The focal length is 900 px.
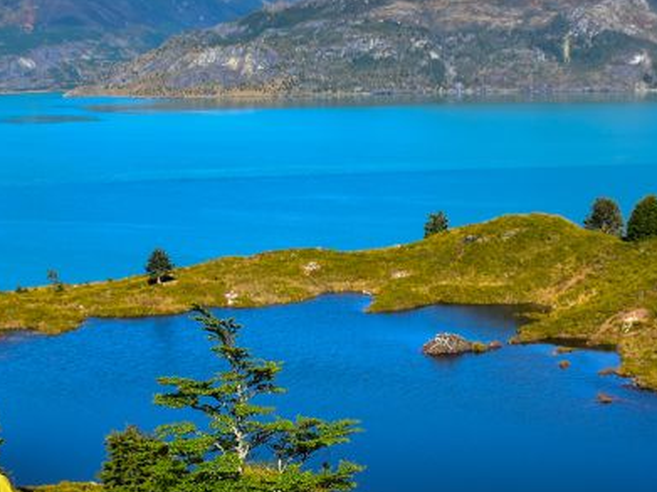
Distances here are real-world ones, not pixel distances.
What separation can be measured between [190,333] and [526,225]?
3138cm

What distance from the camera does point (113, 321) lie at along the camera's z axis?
6800cm

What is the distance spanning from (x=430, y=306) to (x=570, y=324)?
41.4 ft

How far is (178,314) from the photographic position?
69977 mm

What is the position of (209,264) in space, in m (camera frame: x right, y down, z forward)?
(-10.62, 1.75, 79.54)

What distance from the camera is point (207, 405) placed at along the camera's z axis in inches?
982

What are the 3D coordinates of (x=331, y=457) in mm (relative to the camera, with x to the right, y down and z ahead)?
(128, 9923, 41343)

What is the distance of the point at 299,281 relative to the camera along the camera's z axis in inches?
3039

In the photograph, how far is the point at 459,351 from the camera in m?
58.0

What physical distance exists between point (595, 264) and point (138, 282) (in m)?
37.1

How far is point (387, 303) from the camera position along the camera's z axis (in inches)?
2830

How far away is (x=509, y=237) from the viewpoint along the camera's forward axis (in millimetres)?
78140

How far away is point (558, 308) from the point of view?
220 ft

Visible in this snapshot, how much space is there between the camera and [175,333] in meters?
64.7

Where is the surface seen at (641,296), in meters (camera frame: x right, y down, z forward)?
(21.39, 3.60, 62.74)
